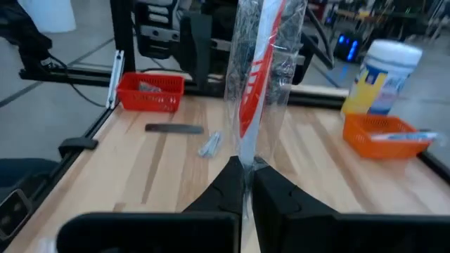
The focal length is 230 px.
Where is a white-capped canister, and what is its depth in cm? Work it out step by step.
Location: (392, 57)
Edge pixels: (366, 112), (400, 42)
Size in pixels = √((400 - 366)² + (112 - 42)²) = 78 px
Physical size ≈ 18.3 cm
Depth = focal length · physical size / size in pixels = 230 · 18.3 / 78 = 54.0 cm
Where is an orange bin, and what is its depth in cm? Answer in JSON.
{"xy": [394, 147], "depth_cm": 49.1}
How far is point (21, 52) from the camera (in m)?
0.573
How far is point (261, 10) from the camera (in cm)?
8.3
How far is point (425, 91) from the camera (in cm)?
361.3
